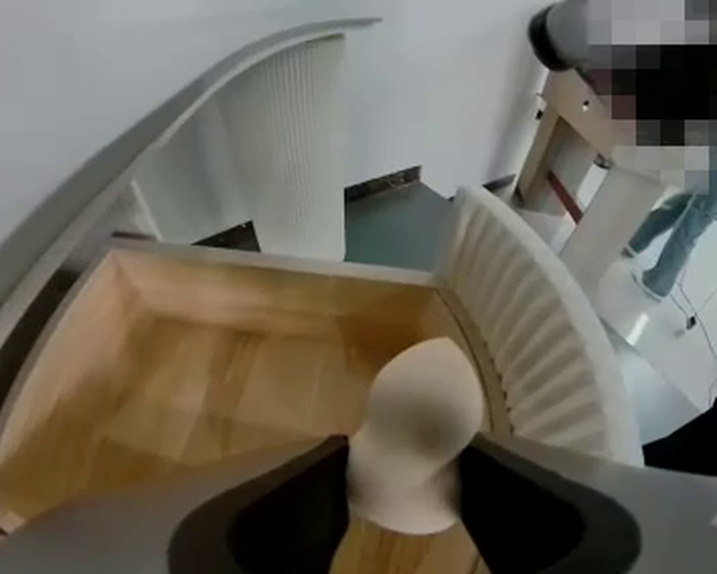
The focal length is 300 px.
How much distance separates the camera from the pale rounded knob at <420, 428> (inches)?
3.3 in
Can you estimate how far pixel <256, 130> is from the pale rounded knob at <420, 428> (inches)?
28.0 in
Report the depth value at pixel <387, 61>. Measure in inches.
40.5 in
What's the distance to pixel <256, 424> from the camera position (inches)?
9.1 in
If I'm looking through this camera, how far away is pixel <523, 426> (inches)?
5.0 in
